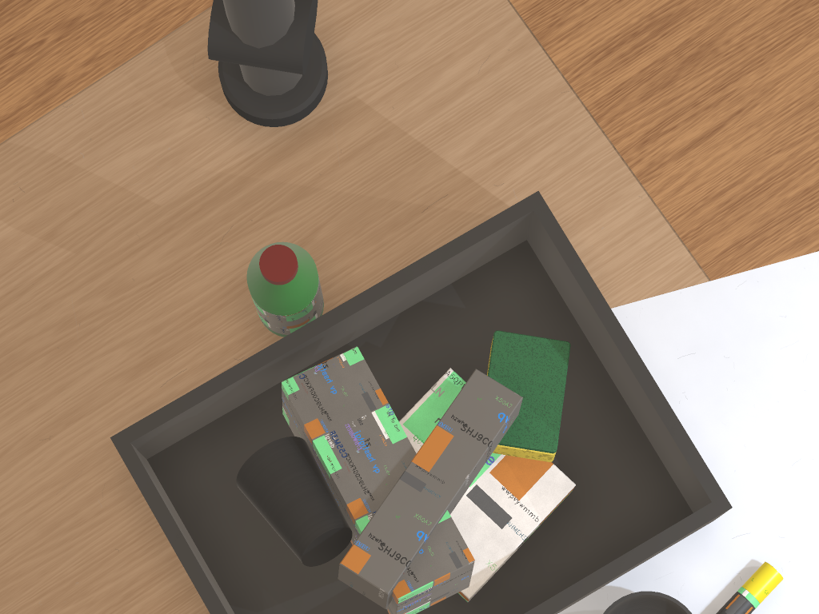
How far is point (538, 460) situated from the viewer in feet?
6.37

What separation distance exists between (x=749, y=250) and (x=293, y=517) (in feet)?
3.55

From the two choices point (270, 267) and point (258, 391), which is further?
point (258, 391)

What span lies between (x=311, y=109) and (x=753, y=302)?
16.41 inches

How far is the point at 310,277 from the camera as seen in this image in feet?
6.21

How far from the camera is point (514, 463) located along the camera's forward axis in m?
1.94

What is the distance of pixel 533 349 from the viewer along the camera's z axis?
195.5cm

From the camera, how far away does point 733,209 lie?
2.79 metres

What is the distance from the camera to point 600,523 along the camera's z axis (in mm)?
1992

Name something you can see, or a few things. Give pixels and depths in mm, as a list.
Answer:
- box [429, 487]: 1858 mm
- sponge [537, 387]: 1941 mm

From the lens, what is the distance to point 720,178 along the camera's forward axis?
2800 mm

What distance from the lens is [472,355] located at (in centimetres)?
201.8

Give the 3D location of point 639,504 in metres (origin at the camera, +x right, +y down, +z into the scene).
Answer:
(0.194, 0.167, 1.995)

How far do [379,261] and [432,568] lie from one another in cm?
31.7

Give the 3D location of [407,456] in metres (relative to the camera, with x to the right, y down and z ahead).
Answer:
(-0.002, 0.118, 1.873)

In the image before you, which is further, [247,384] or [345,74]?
[345,74]

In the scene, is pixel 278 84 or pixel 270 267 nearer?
pixel 270 267

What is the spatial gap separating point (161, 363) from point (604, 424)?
1.254ft
